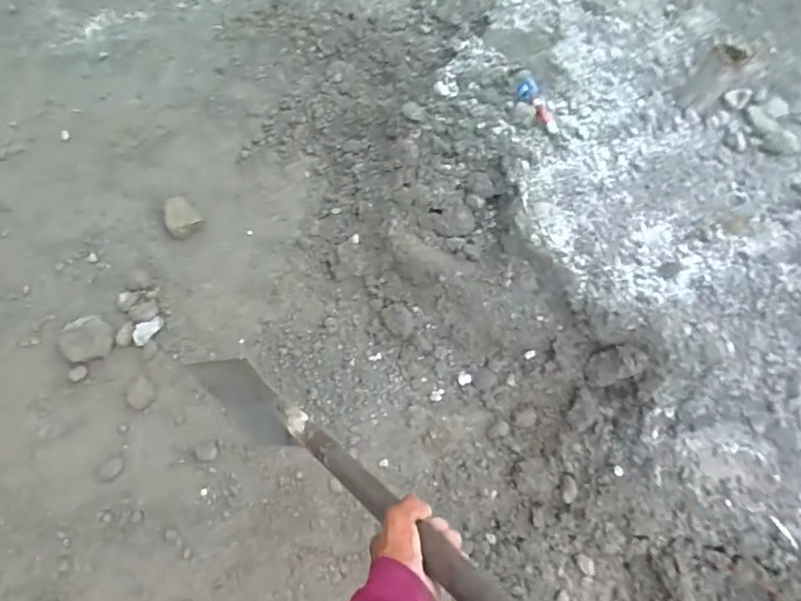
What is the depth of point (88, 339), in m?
1.252
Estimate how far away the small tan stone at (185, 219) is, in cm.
141.2
